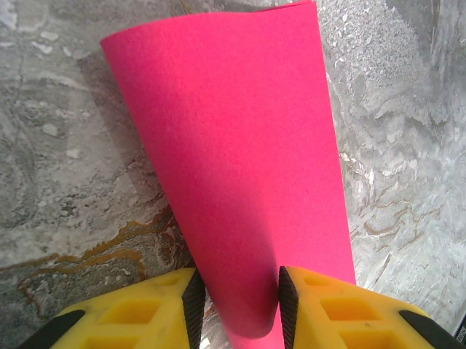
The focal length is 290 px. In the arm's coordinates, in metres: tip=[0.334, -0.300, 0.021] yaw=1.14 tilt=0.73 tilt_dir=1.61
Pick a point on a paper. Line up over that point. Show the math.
Paper: pixel (226, 91)
Where the gripper would land: (240, 282)
Gap right in the image: about -0.008 m
Gap up in the image: about 0.059 m
Image right, in the arm's axes = (cos(yaw), sin(yaw)) = (cos(1.14), sin(1.14)) = (0.418, 0.909)
Image up, in the arm's axes = (-sin(yaw), cos(yaw)) = (-0.909, 0.418)
Move = gap right * image right + gap up * image up = -0.008 * (0.418, 0.909) + 0.059 * (-0.909, 0.418) = (-0.057, 0.017) m
New position = tip + move = (0.334, -0.300) + (-0.057, 0.017) = (0.277, -0.283) m
Length of the move = sqrt((-0.057)^2 + 0.017^2) = 0.059 m
Already lined up (within 0.02 m)? 0.059 >= 0.02, so no
